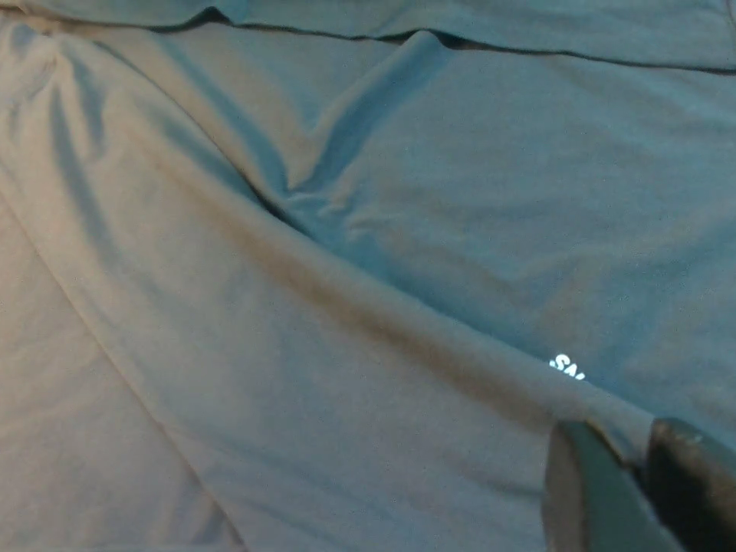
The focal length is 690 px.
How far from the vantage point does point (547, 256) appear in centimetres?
36.6

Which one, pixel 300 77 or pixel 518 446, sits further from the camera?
pixel 300 77

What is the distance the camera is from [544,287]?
0.36 m

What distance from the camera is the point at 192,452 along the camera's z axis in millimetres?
352

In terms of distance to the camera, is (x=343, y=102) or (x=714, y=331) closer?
(x=714, y=331)

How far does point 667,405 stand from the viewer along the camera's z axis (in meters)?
0.32

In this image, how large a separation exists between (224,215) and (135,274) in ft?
0.21

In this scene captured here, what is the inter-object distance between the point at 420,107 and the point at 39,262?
254 mm

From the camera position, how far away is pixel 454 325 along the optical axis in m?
0.35

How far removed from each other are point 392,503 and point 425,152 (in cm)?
20.2

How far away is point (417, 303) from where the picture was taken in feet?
1.20

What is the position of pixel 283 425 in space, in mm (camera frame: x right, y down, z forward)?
(-43, 75, 350)

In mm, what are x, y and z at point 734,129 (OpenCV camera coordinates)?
(197, -78, 379)

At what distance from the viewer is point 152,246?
0.42 metres

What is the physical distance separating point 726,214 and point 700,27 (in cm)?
12.7

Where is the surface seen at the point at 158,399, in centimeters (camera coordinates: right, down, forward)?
(-11.2, 6.6, 37.0)

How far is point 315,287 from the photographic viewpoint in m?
0.38

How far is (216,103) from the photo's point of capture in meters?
0.45

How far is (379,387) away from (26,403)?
200 mm

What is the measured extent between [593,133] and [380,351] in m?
0.17

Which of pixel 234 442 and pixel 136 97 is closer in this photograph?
pixel 234 442
